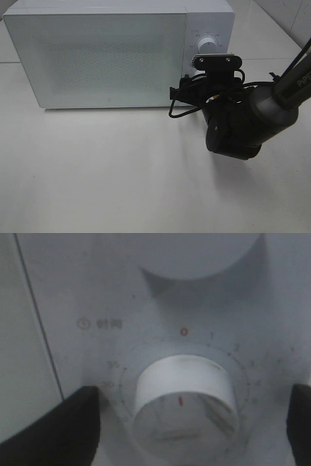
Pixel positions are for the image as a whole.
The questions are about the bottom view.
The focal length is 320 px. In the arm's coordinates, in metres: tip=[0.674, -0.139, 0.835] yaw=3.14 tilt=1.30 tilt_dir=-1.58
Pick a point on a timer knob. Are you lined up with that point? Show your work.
Timer knob: pixel (183, 399)
Spot straight below the gripper: (193, 409)
Error right in the image ≈ -0.004 m
Error up in the image ≈ -0.009 m (measured in the arm's xy plane; from this camera angle, the point appears above the landing spot)
Image right, in the arm's axes = (cos(yaw), sin(yaw)) = (cos(3.14), sin(3.14)) = (-1.000, 0.002)
Image up, in the arm's axes = (-sin(yaw), cos(yaw)) = (-0.002, -1.000)
Move = error right × image right + error up × image up = -0.004 × (-1.000, 0.002) + (-0.009) × (-0.002, -1.000) = (0.004, 0.009) m
New position = tip + move = (0.674, -0.139) + (0.004, 0.009) = (0.678, -0.130) m
Length of the move = √(0.004² + 0.009²) = 0.010 m
Lined up (within 0.02 m)? 0.010 < 0.02, so yes
